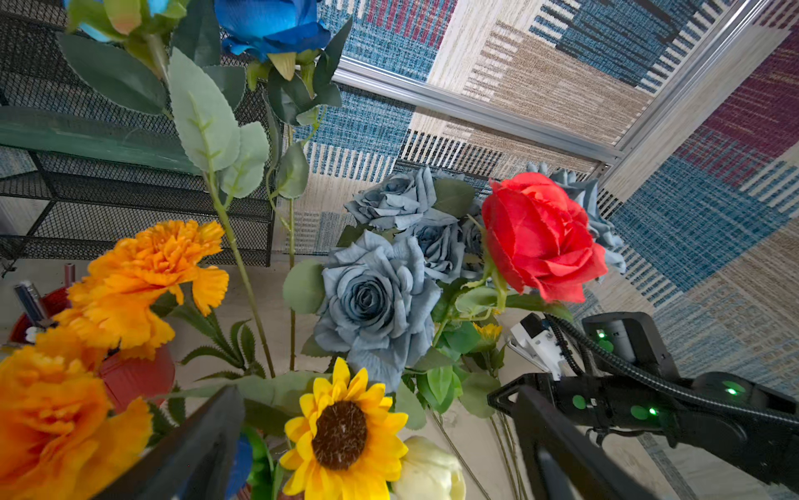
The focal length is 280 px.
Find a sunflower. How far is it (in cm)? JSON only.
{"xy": [346, 432], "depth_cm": 16.0}
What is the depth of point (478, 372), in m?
0.57
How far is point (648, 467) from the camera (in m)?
0.56
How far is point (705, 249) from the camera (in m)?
0.57
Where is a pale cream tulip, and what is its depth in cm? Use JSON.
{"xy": [427, 471], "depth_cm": 16.0}
